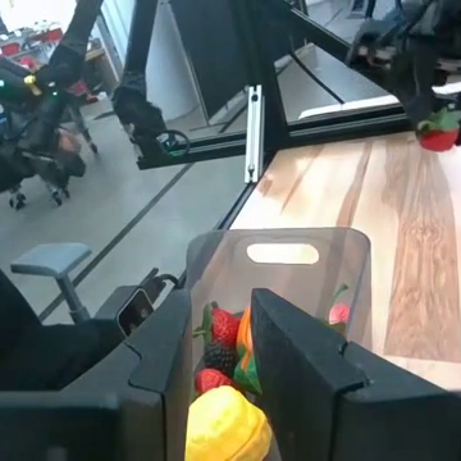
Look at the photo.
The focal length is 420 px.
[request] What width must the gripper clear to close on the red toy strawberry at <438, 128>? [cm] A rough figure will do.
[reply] 3 centimeters
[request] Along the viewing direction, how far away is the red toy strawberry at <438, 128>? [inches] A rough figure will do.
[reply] 15 inches
